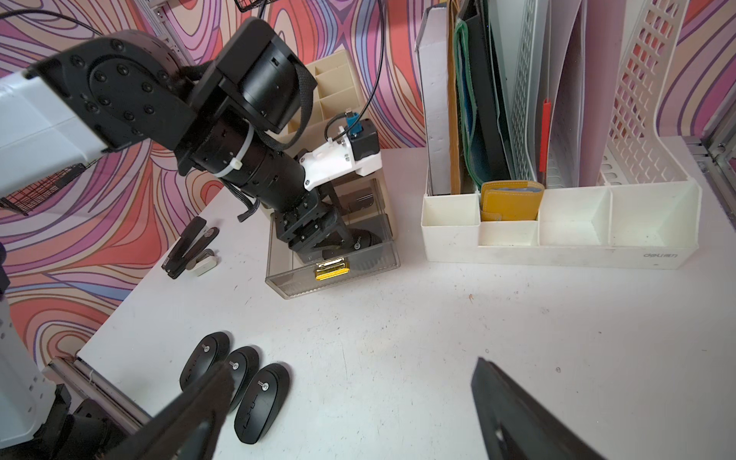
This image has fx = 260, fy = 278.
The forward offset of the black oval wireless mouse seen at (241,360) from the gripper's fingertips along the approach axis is 9.1 in.
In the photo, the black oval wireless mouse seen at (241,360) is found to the left of the gripper.
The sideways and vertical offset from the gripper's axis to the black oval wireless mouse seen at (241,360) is 7.6 in left and 11.3 in down.
